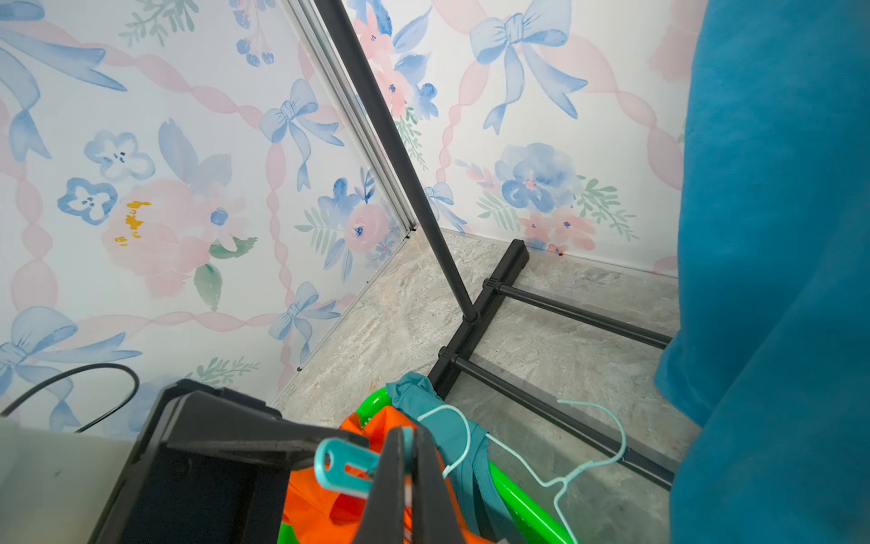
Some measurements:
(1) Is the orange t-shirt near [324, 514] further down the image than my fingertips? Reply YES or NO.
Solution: YES
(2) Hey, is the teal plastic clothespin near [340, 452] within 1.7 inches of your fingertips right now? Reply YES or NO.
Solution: YES
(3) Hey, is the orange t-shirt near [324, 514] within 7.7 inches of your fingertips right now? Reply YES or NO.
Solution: NO
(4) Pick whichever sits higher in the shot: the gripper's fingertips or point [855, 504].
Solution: the gripper's fingertips
